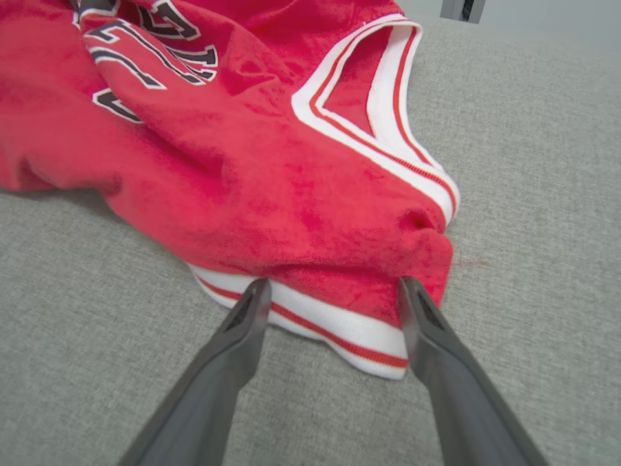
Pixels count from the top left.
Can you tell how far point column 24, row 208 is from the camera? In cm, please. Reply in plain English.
16.1 cm, roughly.
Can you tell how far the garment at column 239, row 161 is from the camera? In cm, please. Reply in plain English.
11.3 cm, roughly.
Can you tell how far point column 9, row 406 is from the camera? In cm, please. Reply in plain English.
11.2 cm, roughly.
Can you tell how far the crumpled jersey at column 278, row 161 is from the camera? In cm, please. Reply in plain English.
11.5 cm, roughly.
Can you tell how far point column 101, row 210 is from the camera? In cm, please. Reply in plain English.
15.5 cm, roughly.
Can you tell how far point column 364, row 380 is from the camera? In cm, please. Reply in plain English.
10.3 cm, roughly.
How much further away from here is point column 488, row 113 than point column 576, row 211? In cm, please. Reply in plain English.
My estimate is 4.8 cm.
